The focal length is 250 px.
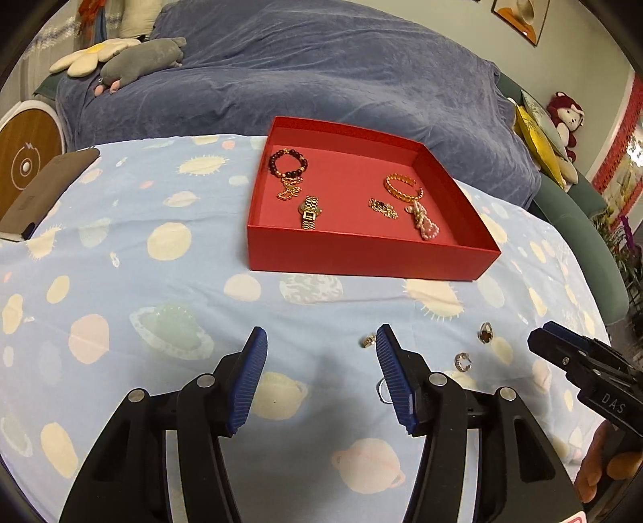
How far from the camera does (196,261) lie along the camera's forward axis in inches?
7.53

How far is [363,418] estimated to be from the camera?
0.474ft

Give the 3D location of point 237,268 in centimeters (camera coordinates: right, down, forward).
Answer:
(-7.0, -0.2, 19.6)

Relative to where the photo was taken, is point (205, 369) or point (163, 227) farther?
point (163, 227)

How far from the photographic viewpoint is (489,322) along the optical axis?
219 mm

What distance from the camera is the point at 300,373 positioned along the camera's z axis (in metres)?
0.156

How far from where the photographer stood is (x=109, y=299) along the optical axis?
148mm

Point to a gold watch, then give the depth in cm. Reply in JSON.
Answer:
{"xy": [310, 212], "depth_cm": 24.2}

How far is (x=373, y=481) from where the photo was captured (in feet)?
0.379

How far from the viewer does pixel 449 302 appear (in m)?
0.221

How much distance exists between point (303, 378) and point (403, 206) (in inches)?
9.53

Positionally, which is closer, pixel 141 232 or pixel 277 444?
pixel 277 444

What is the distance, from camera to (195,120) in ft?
2.042

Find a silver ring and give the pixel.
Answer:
(383,391)

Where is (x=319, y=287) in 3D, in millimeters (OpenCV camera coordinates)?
(-3, 13, 203)

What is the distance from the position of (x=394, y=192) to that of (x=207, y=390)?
309 millimetres

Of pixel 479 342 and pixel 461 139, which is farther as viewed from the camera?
pixel 461 139

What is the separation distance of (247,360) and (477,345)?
0.210 meters
